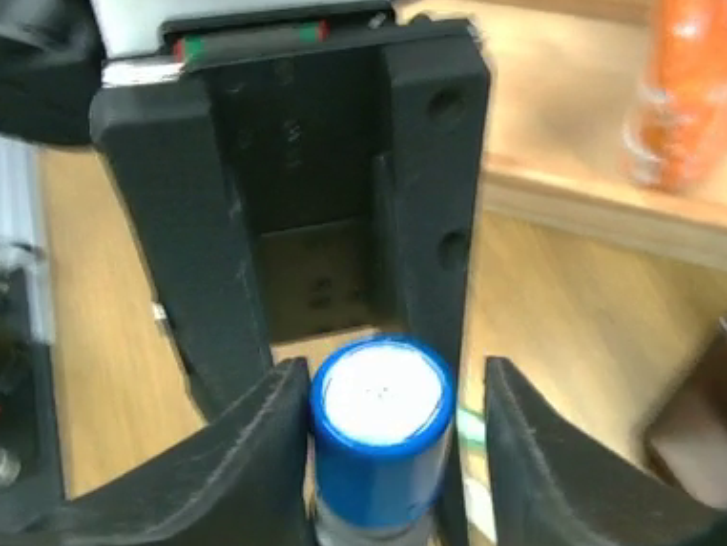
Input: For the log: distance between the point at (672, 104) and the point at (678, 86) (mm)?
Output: 14 millimetres
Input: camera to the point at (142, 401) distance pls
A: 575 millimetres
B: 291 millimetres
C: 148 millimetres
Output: A
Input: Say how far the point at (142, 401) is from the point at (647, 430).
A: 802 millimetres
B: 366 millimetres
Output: B
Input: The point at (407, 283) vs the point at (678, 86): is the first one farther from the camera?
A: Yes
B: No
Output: B
